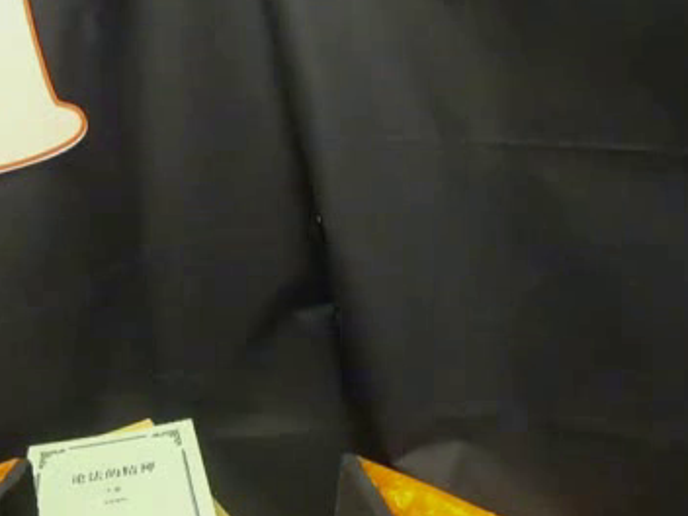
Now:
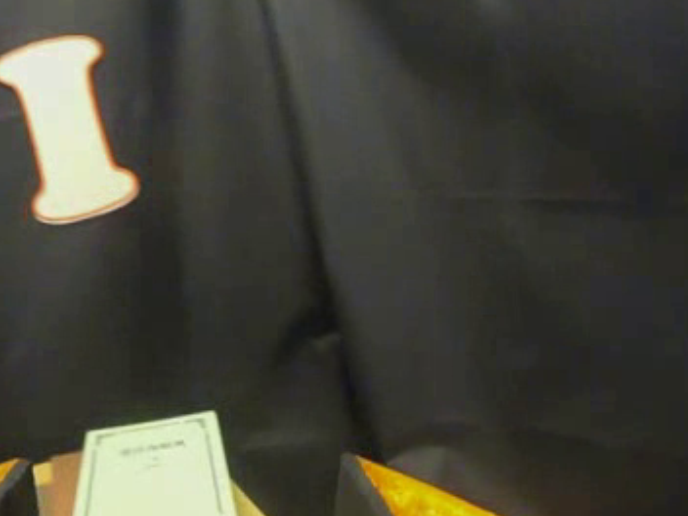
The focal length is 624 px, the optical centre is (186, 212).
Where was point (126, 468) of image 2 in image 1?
[80, 500]
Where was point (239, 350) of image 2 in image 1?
[213, 328]
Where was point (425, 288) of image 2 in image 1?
[444, 256]
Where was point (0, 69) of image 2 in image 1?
out of view
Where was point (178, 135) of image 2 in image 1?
[139, 65]
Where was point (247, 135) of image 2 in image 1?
[222, 66]
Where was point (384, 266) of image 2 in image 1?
[393, 229]
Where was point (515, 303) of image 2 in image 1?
[557, 278]
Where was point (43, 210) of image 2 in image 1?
out of view
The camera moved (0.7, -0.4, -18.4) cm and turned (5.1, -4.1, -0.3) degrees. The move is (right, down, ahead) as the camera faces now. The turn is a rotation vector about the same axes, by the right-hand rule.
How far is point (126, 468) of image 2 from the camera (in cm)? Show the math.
Same point in image 1: (80, 500)
Lens distortion: too large to triangulate
Depth by eye ≈ 62.0 cm
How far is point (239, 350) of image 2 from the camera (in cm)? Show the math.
Same point in image 1: (213, 328)
Lens distortion: too large to triangulate
Depth by eye ≈ 96.7 cm
